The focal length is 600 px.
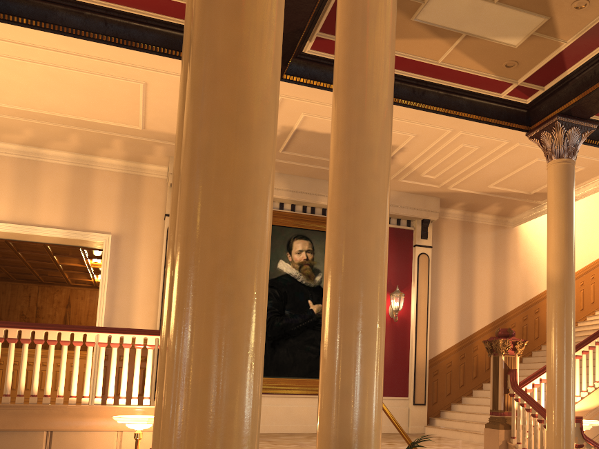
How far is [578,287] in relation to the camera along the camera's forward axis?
13.4m

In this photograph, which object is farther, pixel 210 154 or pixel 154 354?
pixel 154 354

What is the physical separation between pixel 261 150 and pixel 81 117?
8.23 m

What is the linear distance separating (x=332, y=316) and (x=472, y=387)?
33.1ft

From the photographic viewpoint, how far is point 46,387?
6.77 meters

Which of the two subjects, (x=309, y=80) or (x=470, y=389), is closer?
(x=309, y=80)

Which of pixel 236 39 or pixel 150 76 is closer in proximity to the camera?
pixel 236 39

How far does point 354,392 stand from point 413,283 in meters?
9.33

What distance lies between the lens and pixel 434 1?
631 cm

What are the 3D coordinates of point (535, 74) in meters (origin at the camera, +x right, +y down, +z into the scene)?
(2.85, -1.81, 7.42)

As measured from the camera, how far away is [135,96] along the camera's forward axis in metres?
9.04

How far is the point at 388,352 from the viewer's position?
38.1 feet

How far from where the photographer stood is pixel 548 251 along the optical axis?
7.53 meters

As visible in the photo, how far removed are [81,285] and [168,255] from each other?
1362 cm

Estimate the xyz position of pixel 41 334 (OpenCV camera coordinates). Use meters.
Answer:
(-2.82, 1.24, 6.89)

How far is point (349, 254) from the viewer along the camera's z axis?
3.19 meters

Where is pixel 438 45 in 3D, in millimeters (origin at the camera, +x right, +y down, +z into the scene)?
(1544, -1990, 7019)

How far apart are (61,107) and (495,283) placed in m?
8.94

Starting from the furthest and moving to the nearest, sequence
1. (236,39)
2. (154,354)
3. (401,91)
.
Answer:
1. (154,354)
2. (401,91)
3. (236,39)

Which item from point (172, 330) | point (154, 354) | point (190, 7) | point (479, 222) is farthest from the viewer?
point (479, 222)

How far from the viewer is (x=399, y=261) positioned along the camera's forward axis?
479 inches

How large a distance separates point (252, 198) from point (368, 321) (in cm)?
117

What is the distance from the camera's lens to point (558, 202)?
7584mm
